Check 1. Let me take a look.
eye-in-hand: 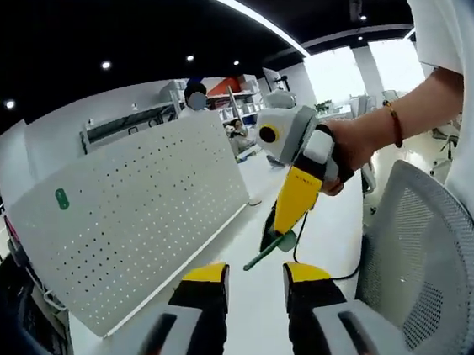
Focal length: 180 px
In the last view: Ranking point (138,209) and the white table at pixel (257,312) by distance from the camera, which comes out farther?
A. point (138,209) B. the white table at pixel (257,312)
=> A. point (138,209)
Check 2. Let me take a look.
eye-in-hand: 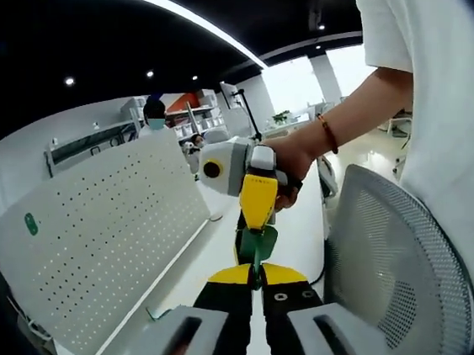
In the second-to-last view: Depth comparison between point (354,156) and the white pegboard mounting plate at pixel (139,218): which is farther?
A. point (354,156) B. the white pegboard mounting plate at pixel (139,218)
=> B. the white pegboard mounting plate at pixel (139,218)
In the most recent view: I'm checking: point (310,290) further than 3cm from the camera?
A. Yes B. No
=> A. Yes
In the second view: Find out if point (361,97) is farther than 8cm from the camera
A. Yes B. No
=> A. Yes
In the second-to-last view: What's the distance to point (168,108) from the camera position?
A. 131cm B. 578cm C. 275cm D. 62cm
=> C. 275cm
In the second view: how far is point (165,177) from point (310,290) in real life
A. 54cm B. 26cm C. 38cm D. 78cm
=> A. 54cm
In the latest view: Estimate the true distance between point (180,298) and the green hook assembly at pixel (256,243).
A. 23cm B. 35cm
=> B. 35cm
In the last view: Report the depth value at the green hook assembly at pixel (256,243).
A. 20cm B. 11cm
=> B. 11cm
